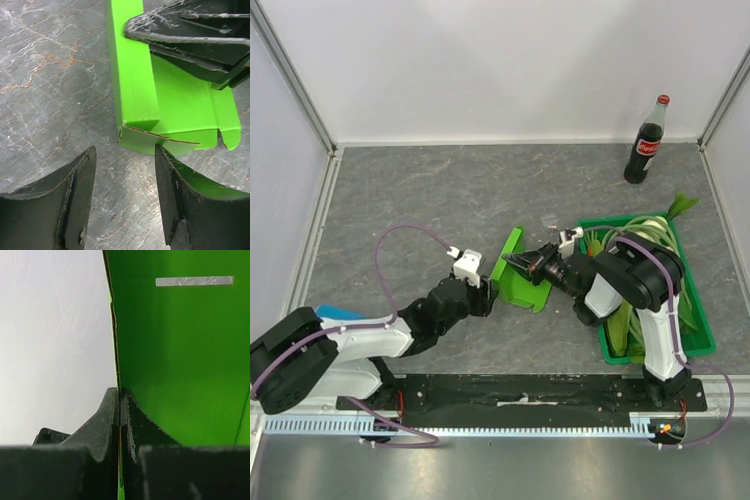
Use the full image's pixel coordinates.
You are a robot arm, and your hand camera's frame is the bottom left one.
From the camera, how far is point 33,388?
2.432 ft

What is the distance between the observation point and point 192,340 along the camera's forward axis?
0.16m

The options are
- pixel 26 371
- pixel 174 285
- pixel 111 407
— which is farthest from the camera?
pixel 26 371

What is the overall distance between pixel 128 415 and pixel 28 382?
2.232ft

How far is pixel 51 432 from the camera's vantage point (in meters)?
0.27

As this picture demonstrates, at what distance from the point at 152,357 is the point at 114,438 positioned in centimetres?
7.8

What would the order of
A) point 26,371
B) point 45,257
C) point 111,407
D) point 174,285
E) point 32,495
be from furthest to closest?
point 26,371
point 45,257
point 174,285
point 111,407
point 32,495

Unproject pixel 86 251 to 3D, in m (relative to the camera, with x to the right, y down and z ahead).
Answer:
(-0.096, -0.305, 0.666)

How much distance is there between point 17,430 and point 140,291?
722mm

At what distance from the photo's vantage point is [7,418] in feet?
2.48

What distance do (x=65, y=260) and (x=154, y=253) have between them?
0.60 metres

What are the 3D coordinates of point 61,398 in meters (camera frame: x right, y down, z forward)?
(-0.172, 0.063, 0.752)

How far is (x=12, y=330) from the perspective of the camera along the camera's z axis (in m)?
0.70

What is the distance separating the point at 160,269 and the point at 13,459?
4.92 inches

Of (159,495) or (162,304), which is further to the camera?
(162,304)

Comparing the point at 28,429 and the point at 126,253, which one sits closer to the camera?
the point at 126,253

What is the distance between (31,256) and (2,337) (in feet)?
0.71

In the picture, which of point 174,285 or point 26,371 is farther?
point 26,371

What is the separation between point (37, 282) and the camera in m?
0.68

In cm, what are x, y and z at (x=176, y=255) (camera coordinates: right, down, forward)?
(2.6, -5.9, 13.4)

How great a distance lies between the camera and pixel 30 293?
68.4 cm

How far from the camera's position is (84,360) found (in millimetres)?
731

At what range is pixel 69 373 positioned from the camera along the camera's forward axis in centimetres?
73.7
